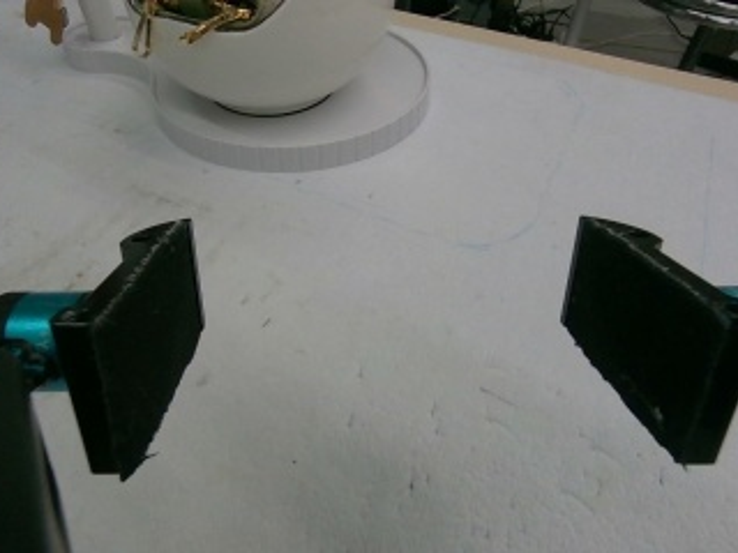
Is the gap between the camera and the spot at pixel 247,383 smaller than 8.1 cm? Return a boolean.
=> false
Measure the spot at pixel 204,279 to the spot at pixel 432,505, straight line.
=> 12.4 cm
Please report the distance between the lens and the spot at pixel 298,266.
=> 21.3 cm
